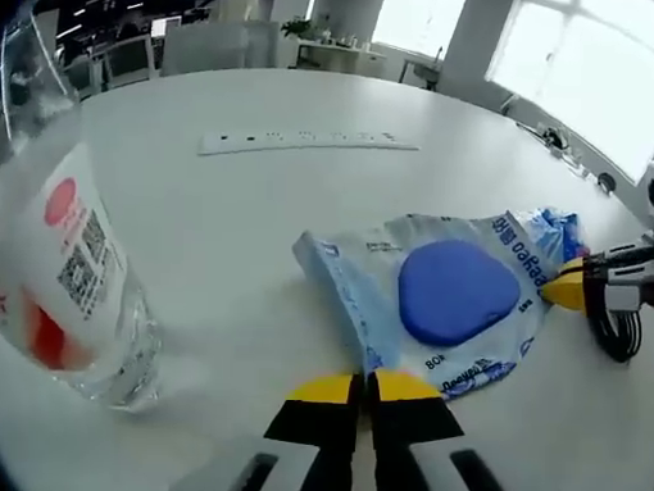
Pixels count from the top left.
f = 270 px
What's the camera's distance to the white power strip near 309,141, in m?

0.310 m

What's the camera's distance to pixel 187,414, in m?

0.097 m

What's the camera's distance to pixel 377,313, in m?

0.141 m

